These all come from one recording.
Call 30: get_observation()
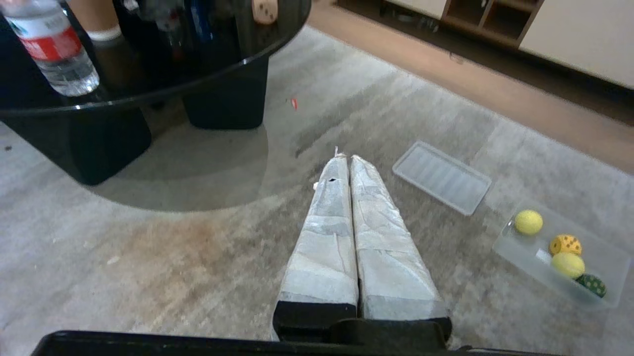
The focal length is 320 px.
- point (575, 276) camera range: 30 inches.
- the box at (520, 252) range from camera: 33 inches.
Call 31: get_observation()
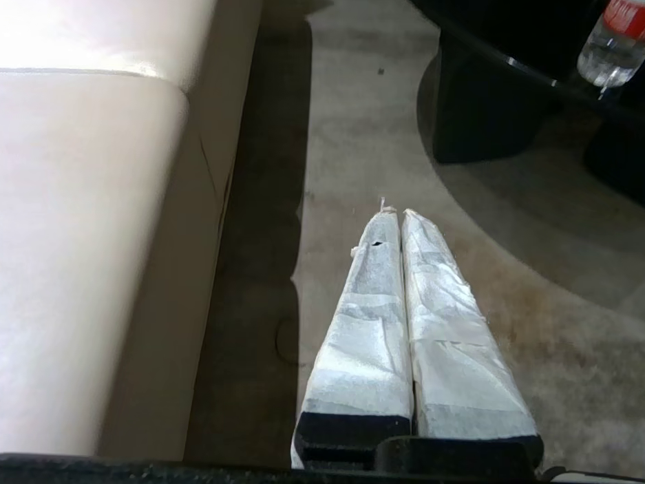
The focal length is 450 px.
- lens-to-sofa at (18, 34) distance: 21 inches.
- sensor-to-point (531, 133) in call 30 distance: 46 inches.
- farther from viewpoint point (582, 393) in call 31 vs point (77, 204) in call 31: Point (582, 393) in call 31.
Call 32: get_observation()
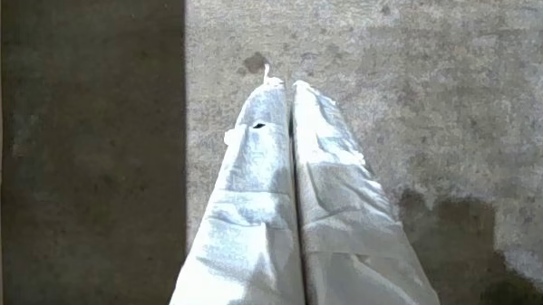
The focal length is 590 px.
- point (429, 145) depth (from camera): 23 inches.
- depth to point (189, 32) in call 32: 23 inches.
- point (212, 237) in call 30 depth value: 33 inches.
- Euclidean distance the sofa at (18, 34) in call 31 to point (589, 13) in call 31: 29 inches.
